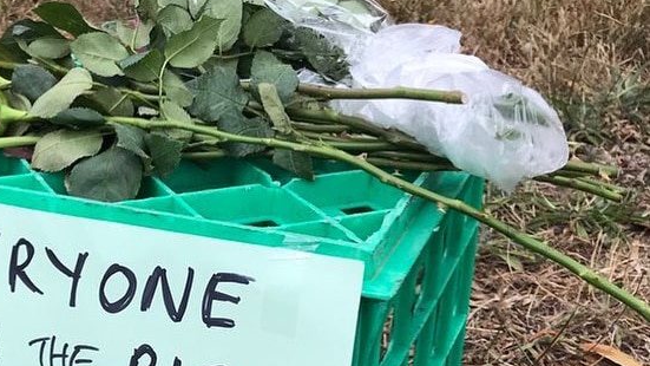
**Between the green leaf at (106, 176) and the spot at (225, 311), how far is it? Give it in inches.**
4.3

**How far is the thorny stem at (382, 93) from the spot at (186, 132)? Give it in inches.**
4.6

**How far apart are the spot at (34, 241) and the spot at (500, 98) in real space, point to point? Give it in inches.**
11.3

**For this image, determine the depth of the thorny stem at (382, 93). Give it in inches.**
36.1

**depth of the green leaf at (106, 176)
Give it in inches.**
35.7

